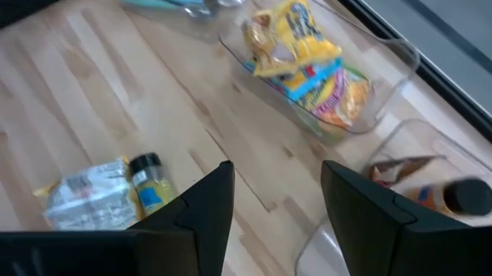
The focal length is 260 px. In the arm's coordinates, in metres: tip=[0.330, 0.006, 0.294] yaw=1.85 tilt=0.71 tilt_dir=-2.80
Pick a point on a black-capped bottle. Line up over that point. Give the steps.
Black-capped bottle: pixel (467, 198)
Going straight down, the gripper lands at: (276, 212)
Gap right in the image ≈ 0.212 m
Gap up in the image ≈ 0.009 m
Image right, in the arm's axes = (cos(yaw), sin(yaw)) = (cos(1.85), sin(1.85)) = (-0.276, 0.961)
Image up, in the arm's axes = (-sin(yaw), cos(yaw)) = (-0.961, -0.276)
Move = gap right · image right + gap up · image up = 0.212 · (-0.276, 0.961) + 0.009 · (-0.961, -0.276) = (-0.067, 0.201) m
Goal = tip + move = (0.330, 0.006) + (-0.067, 0.201) = (0.263, 0.207) m
Distance to move = √((-0.067)² + 0.201²) = 0.212 m
Lined up already (within 0.02 m)? 0.212 ≥ 0.02, so no
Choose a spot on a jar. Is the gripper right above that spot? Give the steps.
Jar: pixel (148, 183)
Going straight down, the gripper lands at: (276, 212)
Gap right in the image ≈ -0.176 m
Gap up in the image ≈ 0.036 m
Image right, in the arm's axes = (cos(yaw), sin(yaw)) = (cos(1.85), sin(1.85)) = (-0.276, 0.961)
Image up, in the arm's axes = (-sin(yaw), cos(yaw)) = (-0.961, -0.276)
Move = gap right · image right + gap up · image up = -0.176 · (-0.276, 0.961) + 0.036 · (-0.961, -0.276) = (0.014, -0.179) m
Goal = tip + move = (0.330, 0.006) + (0.014, -0.179) = (0.344, -0.173) m
Distance to move = √(0.014² + (-0.179)²) = 0.180 m
Lined up (within 0.02 m)? 0.180 ≥ 0.02, so no
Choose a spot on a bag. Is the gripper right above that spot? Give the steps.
Bag: pixel (85, 192)
Going straight down, the gripper lands at: (276, 212)
Gap right in the image ≈ -0.261 m
Gap up in the image ≈ 0.023 m
Image right, in the arm's axes = (cos(yaw), sin(yaw)) = (cos(1.85), sin(1.85)) = (-0.276, 0.961)
Image up, in the arm's axes = (-sin(yaw), cos(yaw)) = (-0.961, -0.276)
Move = gap right · image right + gap up · image up = -0.261 · (-0.276, 0.961) + 0.023 · (-0.961, -0.276) = (0.050, -0.257) m
Goal = tip + move = (0.330, 0.006) + (0.050, -0.257) = (0.380, -0.251) m
Distance to move = √(0.050² + (-0.257)²) = 0.262 m
Lined up (within 0.02 m)? 0.262 ≥ 0.02, so no
